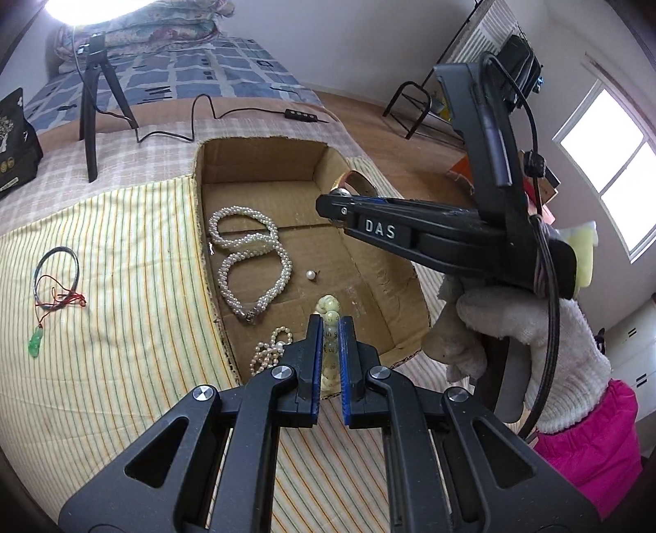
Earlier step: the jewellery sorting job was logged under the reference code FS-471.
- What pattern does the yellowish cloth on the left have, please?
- Thin coloured stripes
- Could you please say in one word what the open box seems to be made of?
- Cardboard
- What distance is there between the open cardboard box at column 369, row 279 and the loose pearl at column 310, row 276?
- Measured point to point, the open cardboard box at column 369, row 279 and the loose pearl at column 310, row 276 are 6.6 centimetres apart.
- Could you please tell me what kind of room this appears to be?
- A bedroom
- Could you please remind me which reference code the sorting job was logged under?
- The sorting job was logged under the reference code FS-471.
